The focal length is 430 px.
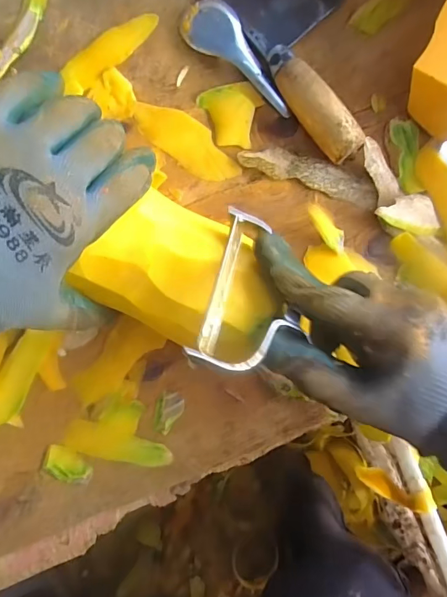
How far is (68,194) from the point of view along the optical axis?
0.715 feet

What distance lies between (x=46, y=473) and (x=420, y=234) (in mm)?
341

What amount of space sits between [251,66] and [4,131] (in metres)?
0.21

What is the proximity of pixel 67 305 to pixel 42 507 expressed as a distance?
0.18 m

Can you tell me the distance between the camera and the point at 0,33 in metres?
0.35

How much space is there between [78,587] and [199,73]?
0.71 metres

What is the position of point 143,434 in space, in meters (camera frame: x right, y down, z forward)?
(-0.061, 0.104, 0.332)

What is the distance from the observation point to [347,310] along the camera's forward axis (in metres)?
0.23

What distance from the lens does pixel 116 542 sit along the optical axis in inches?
25.83

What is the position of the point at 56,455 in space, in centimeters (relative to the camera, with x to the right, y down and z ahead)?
(-12.8, 12.0, 33.1)

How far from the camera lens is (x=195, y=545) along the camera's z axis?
64.9 cm

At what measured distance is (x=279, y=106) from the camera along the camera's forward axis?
34.5cm

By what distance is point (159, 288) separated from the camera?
0.26 meters

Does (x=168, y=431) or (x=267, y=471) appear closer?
(x=168, y=431)

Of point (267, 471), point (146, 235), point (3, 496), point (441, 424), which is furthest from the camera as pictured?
point (267, 471)

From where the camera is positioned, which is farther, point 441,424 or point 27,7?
point 27,7

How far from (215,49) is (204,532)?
0.62 m

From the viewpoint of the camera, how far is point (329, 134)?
31.9cm

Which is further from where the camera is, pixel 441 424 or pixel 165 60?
pixel 165 60

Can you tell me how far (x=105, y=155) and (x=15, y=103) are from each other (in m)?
0.05

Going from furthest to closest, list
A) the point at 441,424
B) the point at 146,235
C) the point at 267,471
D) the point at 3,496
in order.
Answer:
1. the point at 267,471
2. the point at 3,496
3. the point at 146,235
4. the point at 441,424

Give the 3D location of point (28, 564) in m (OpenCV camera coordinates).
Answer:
(-0.149, 0.204, 0.331)

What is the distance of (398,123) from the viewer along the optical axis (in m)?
0.34
